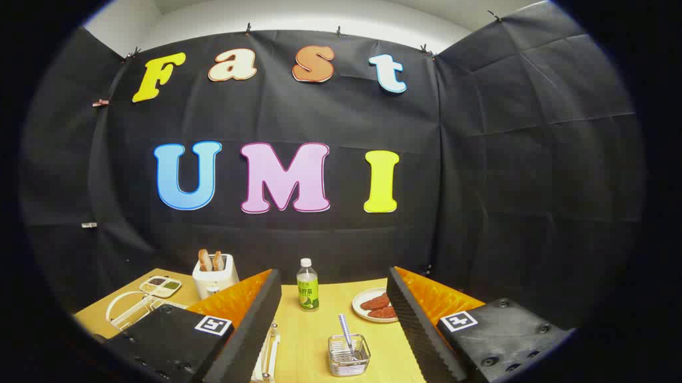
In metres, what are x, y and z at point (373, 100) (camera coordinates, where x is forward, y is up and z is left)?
(0.912, 0.484, -0.154)

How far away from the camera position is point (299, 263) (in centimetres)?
83.0

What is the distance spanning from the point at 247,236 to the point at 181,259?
368 mm

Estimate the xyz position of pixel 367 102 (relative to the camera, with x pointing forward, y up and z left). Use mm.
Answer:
(904, 462, -121)

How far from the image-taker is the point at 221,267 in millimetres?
548

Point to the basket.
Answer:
[349, 356]

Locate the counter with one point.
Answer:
(303,366)

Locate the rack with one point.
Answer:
(135, 307)

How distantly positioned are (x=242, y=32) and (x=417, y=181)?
1.276 metres

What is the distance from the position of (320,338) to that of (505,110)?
3.742 ft

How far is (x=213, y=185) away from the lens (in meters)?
0.747

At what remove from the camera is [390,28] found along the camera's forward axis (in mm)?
951

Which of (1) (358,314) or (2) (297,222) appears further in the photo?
(2) (297,222)

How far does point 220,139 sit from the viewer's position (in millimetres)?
750

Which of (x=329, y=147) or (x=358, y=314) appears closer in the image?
(x=358, y=314)

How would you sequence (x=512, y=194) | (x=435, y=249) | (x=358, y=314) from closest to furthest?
(x=358, y=314) < (x=512, y=194) < (x=435, y=249)

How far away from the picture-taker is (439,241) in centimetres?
99.2

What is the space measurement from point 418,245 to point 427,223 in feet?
0.430

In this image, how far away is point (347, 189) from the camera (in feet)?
2.901

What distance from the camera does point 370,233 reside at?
2.988 ft
